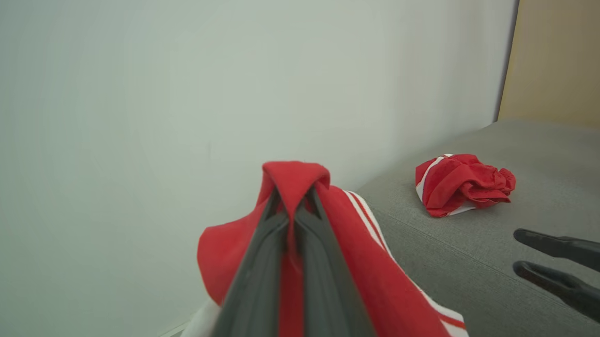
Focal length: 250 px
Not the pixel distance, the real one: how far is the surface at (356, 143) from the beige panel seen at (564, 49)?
Approximately 0.95 m.

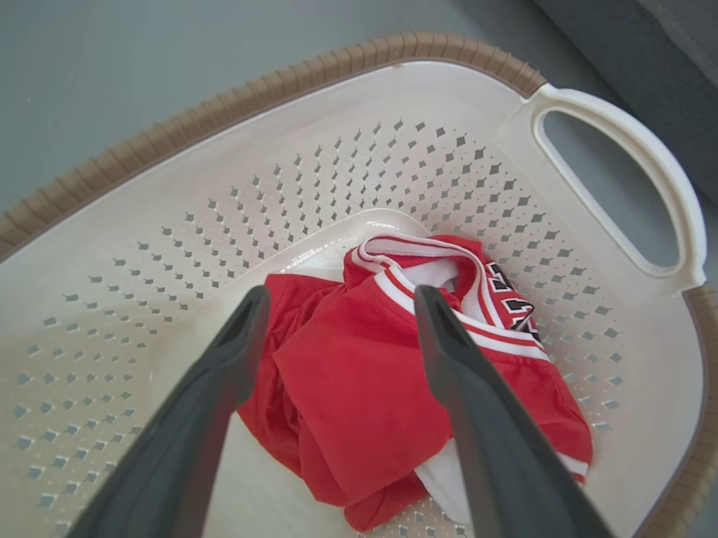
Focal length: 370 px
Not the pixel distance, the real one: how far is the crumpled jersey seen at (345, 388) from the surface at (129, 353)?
Approximately 0.14 m.

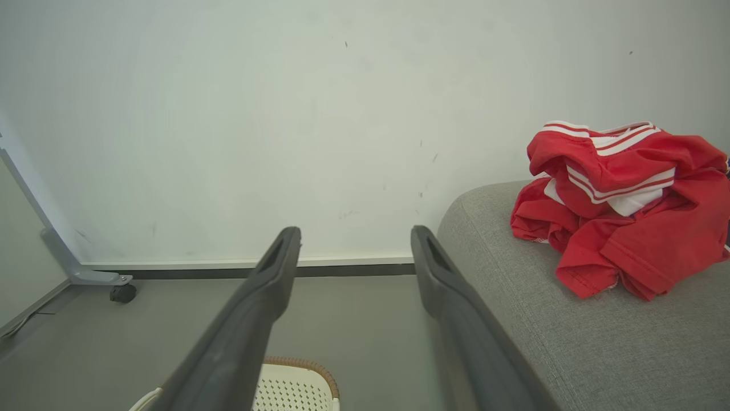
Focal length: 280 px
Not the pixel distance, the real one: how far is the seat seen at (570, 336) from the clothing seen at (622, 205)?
Approximately 0.13 m.

